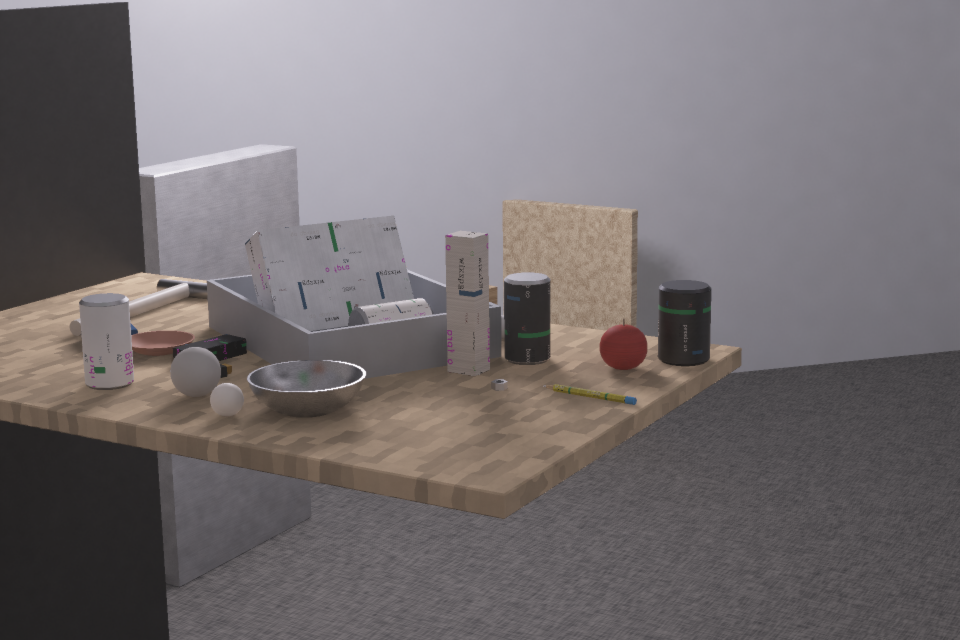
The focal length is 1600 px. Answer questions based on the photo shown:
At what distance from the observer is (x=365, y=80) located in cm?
479.1

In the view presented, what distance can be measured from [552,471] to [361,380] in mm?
317

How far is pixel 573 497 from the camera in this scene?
4.23m

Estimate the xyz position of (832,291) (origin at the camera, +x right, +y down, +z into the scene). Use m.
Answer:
(1.197, -0.097, 5.424)

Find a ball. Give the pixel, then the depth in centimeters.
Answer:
(195, 372), 209.7 centimeters

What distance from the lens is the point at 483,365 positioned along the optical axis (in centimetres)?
222.7

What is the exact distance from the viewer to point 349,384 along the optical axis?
2.02 m

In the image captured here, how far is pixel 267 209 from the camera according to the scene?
12.494 ft

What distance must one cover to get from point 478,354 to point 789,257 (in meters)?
3.31

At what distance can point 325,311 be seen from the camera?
2.36 metres

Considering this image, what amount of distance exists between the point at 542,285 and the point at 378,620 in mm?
1472

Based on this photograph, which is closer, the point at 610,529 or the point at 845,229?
the point at 610,529

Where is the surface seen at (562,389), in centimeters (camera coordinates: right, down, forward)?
(11.0, 9.2, 212.4)

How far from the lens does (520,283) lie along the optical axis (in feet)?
7.34

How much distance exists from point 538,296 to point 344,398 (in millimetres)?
363

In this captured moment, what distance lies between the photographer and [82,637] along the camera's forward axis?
113.67 inches

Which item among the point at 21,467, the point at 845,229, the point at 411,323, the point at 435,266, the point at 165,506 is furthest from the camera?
the point at 845,229

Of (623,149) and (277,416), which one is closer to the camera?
(277,416)
